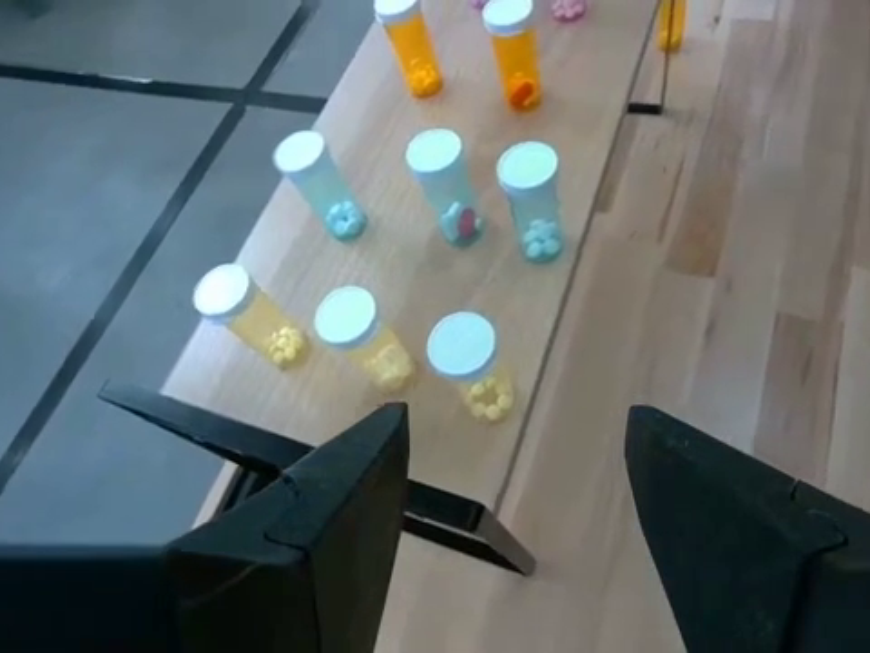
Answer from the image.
**How far do the arm's fingertips sit from the yellow medicine bottle at 231,302? A rough figure will do.**
19cm

**I need the approach-axis distance from the fingertips to the white cap at 461,341. A rough figure will do.**
11cm

**Test item: indicate whether the white cap at 461,341 is located left or right of the gripper.**
left

